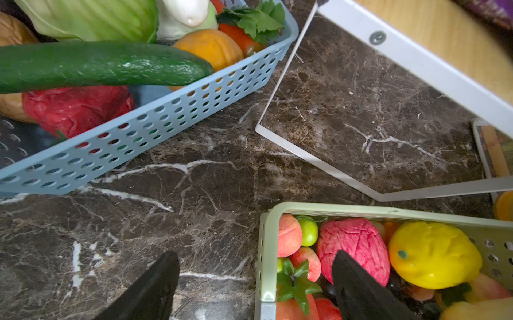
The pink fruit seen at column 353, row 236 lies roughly one hundred twenty-four millimetres from the fingertips.
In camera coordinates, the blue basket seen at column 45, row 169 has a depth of one hundred thirty millimetres.
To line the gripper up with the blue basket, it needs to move one hundred fifty millimetres left.
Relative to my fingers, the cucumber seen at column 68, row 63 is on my left.
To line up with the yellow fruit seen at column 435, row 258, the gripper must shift right.
